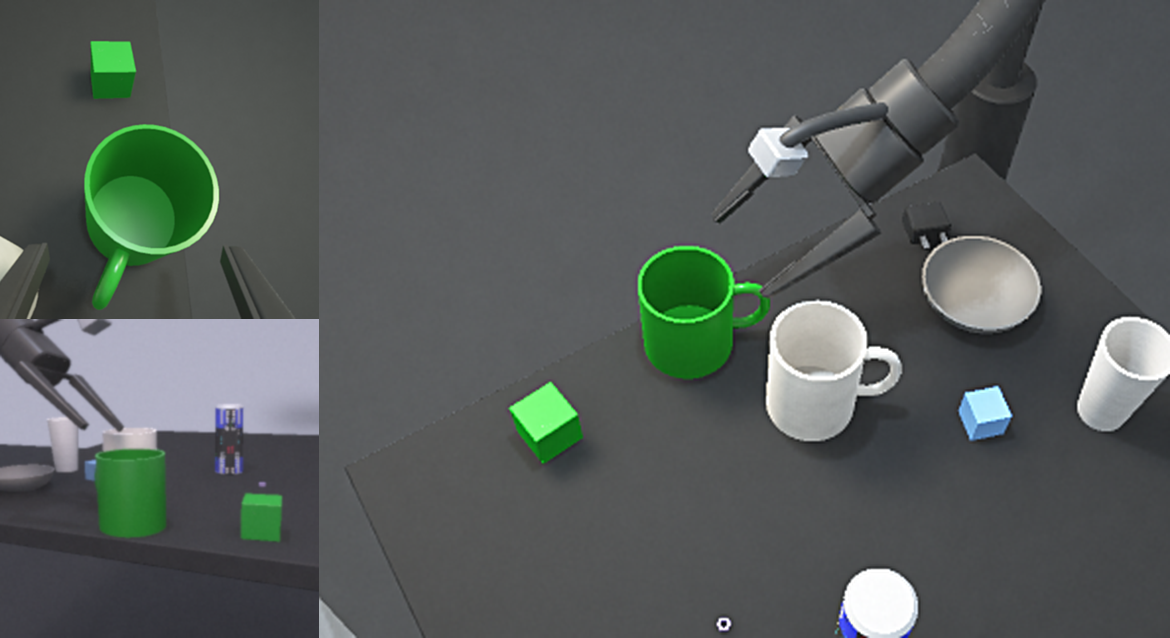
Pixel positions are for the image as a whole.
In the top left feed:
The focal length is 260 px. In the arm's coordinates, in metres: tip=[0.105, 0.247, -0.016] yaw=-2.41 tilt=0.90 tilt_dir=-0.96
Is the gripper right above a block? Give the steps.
Block: pixel (111, 69)
Going straight down, the gripper lands at: (124, 259)
Error right in the picture ≈ -0.013 m
Error up in the picture ≈ 0.190 m
Picture right, in the arm's axes = (cos(yaw), sin(yaw)) = (cos(-2.41), sin(-2.41)) = (-0.744, -0.668)
Picture up, in the arm's axes = (-sin(yaw), cos(yaw)) = (0.668, -0.744)
Move = error right × picture right + error up × picture up = -0.013 × (-0.744, -0.668) + 0.190 × (0.668, -0.744) = (0.137, -0.133) m
New position = tip + move = (0.105, 0.247) + (0.137, -0.133) = (0.242, 0.114) m
Length of the move = √(0.137² + (-0.133)²) = 0.191 m
Lined up (within 0.02 m)? 0.191 ≥ 0.02, so no
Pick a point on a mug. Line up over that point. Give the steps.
Mug: pixel (145, 200)
Going straight down, the gripper lands at: (124, 259)
Error right in the picture ≈ 0.029 m
Error up in the picture ≈ 0.064 m
Picture right, in the arm's axes = (cos(yaw), sin(yaw)) = (cos(-2.41), sin(-2.41)) = (-0.744, -0.668)
Picture up, in the arm's axes = (-sin(yaw), cos(yaw)) = (0.668, -0.744)
Move = error right × picture right + error up × picture up = 0.029 × (-0.744, -0.668) + 0.064 × (0.668, -0.744) = (0.021, -0.067) m
New position = tip + move = (0.105, 0.247) + (0.021, -0.067) = (0.126, 0.180) m
Length of the move = √(0.021² + (-0.067)²) = 0.070 m
Lined up to begin with (within 0.02 m)? 0.070 ≥ 0.02, so no
